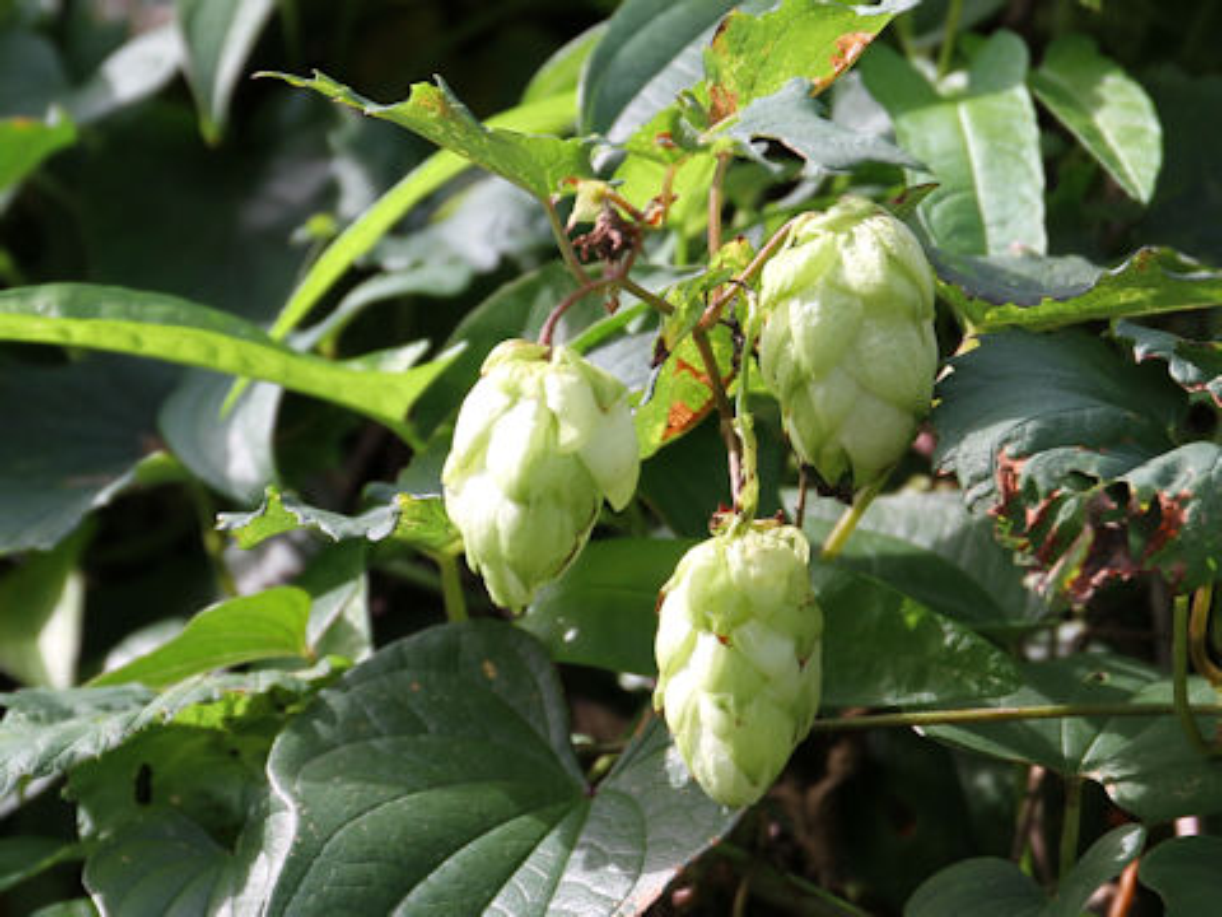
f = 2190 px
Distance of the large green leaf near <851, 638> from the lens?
30.3 centimetres.
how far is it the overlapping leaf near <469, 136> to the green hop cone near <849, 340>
5.5 centimetres.
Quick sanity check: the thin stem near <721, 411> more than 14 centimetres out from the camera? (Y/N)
Y.
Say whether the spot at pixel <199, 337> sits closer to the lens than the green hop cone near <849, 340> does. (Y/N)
N.
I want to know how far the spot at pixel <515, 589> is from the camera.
25.8 centimetres.
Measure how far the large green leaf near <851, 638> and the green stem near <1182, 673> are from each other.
4.5 centimetres.
